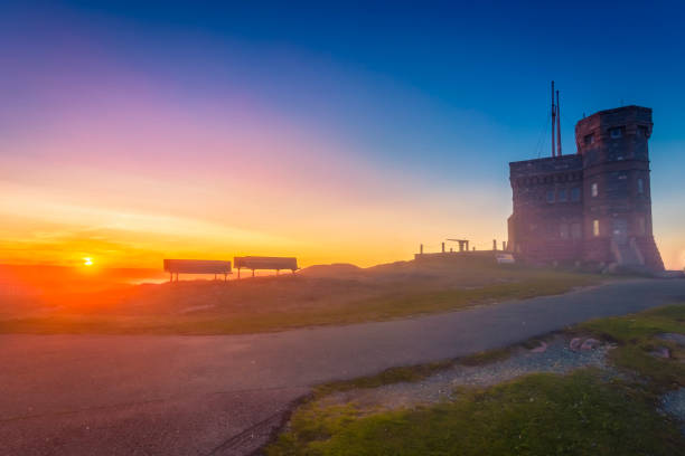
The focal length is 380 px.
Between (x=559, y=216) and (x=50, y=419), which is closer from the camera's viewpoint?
(x=50, y=419)

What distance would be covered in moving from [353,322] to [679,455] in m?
10.3

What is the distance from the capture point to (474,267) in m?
42.9

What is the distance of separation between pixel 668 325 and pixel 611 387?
23.5 ft

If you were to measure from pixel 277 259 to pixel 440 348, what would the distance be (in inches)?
837

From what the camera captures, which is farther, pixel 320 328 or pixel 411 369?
pixel 320 328

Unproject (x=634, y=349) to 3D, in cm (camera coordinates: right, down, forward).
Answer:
(824, 343, 1073)

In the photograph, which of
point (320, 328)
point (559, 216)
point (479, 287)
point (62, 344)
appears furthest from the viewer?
point (559, 216)

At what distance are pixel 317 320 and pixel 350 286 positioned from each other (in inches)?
444

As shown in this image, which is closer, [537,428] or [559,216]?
[537,428]

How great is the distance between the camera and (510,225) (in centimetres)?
5272

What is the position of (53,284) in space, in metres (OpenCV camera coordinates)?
(-30.08, 5.88, 39.50)

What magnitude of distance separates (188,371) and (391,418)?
481cm

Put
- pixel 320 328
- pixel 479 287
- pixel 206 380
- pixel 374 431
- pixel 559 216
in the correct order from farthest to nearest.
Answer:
pixel 559 216 > pixel 479 287 > pixel 320 328 > pixel 206 380 > pixel 374 431

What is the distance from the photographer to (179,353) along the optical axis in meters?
10.2

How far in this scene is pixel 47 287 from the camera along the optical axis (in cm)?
3578

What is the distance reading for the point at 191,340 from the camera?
11984mm

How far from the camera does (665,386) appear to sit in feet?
28.3

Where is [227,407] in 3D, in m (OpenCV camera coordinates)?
(-2.00, 3.14, 6.64)

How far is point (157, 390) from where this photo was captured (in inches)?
290

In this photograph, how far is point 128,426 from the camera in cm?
588

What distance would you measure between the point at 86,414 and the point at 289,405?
332cm

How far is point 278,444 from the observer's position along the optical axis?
217 inches
